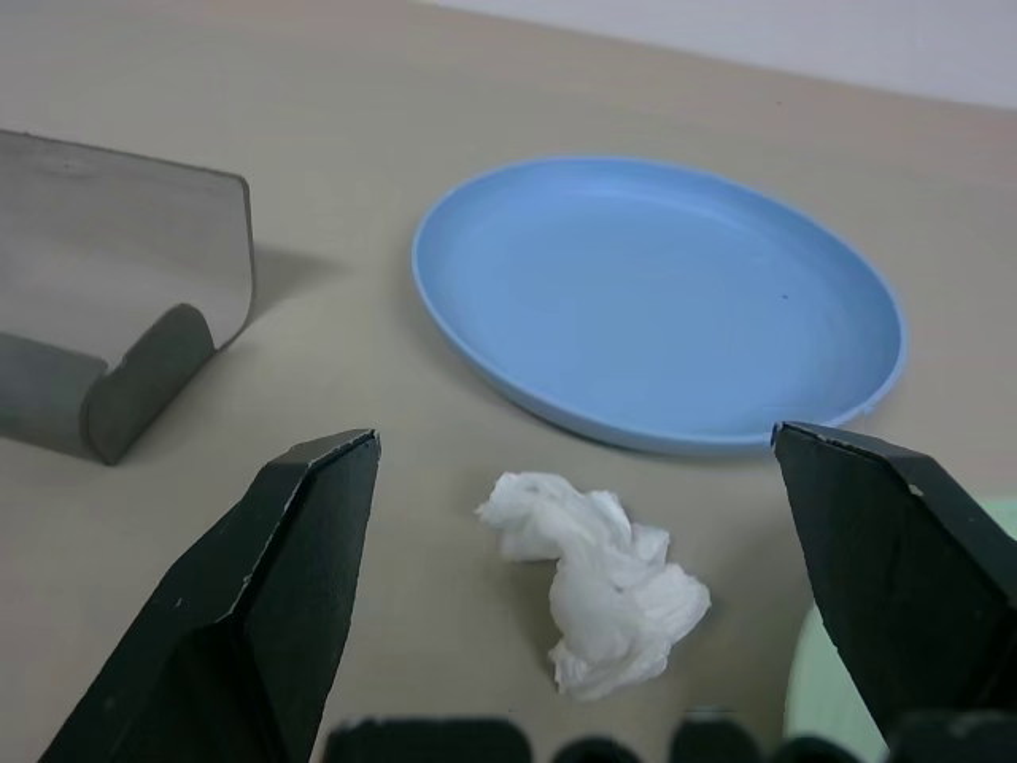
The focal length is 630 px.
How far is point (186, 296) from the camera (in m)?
0.23
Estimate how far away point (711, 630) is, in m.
0.16
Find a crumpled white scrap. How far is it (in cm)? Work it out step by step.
Location: (595, 577)
Edges: (556, 475), (651, 678)
Size in the image = √((651 − 556)² + (678 − 475)²) = 224 px
Real size ≈ 5.1 cm
Distance = focal length × real size / size in the image = 630 × 5.1 / 224 = 14.3 cm
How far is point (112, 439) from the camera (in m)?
0.18
